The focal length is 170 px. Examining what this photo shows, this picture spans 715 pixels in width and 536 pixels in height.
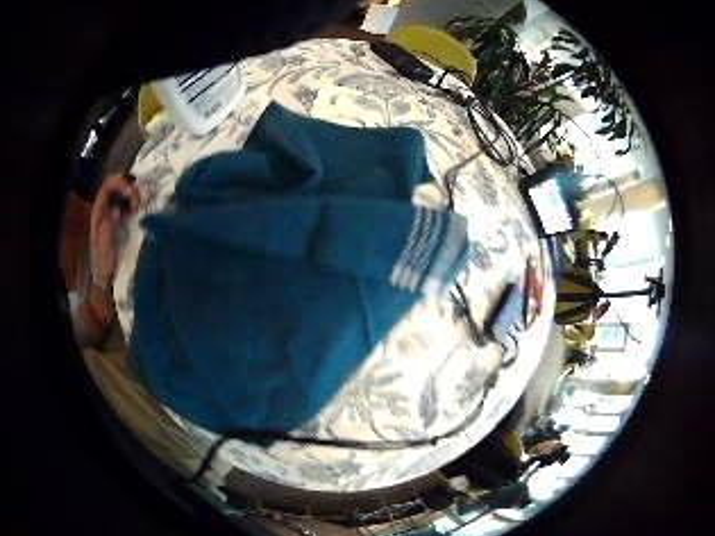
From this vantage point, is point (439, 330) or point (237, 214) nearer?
point (237, 214)

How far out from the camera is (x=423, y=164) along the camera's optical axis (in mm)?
162

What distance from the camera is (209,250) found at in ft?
0.307

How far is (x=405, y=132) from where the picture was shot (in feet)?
0.454

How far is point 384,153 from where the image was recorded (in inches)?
5.54

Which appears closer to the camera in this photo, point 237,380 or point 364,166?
point 237,380

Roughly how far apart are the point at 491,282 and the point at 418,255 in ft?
0.565

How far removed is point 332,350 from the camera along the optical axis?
0.113 metres

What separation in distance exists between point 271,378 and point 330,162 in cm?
17.9

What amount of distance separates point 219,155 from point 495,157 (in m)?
0.397

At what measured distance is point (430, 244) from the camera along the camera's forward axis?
10.8 centimetres

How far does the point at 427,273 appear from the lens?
0.384 ft

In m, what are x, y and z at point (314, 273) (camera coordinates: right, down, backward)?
(-0.028, 0.004, -0.110)

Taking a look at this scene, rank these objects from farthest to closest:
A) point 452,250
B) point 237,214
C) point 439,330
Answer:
point 439,330 → point 452,250 → point 237,214

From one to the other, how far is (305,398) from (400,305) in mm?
106

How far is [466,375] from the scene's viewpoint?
0.185m

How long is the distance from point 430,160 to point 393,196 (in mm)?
102

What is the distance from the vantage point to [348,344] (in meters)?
0.118

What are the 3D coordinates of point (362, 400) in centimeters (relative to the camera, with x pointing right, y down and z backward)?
(0.4, 13.8, -15.1)

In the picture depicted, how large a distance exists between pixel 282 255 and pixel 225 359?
8.7cm

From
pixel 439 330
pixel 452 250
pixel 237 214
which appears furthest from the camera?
pixel 439 330

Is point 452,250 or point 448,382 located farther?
point 448,382

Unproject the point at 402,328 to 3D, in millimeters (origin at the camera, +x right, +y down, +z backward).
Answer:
(45, 61, -164)
